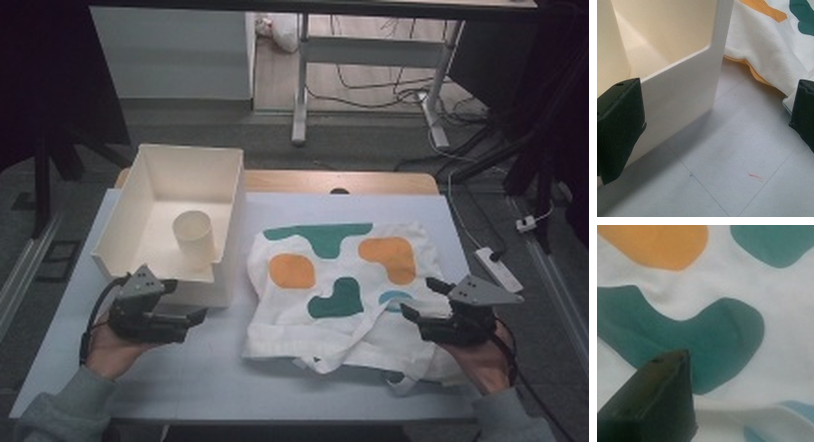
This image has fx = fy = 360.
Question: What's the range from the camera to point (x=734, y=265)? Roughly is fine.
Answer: ~11 inches

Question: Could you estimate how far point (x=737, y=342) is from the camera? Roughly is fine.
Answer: ~9 inches

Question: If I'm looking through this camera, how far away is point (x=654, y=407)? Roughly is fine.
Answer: ~3 inches

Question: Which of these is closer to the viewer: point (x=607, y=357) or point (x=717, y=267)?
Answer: point (x=607, y=357)

